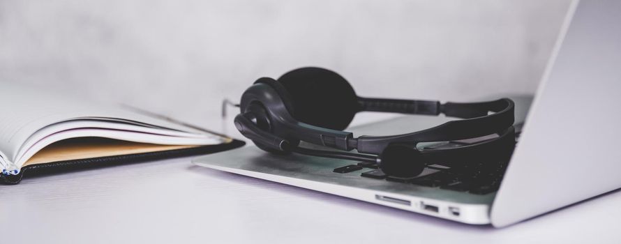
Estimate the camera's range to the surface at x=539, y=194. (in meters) About 0.455 m from the camera.
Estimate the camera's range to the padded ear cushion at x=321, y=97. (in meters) About 0.637 m from the camera.
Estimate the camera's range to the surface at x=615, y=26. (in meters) About 0.454 m from the camera.
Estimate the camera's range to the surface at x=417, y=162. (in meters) About 0.495 m from the camera.
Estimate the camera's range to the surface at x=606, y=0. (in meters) About 0.441 m from the camera.
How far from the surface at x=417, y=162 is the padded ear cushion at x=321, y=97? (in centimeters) About 15.4 cm apart.
